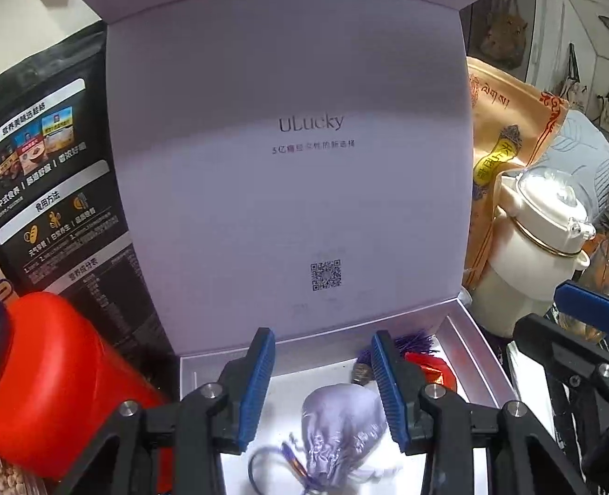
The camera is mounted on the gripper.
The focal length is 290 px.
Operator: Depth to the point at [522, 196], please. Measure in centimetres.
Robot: 16.9 centimeters
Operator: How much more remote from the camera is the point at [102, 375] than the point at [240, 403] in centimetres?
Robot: 2.8 centimeters
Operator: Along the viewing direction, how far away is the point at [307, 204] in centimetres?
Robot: 15.7 centimeters
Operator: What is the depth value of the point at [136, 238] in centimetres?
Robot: 14.4 centimeters
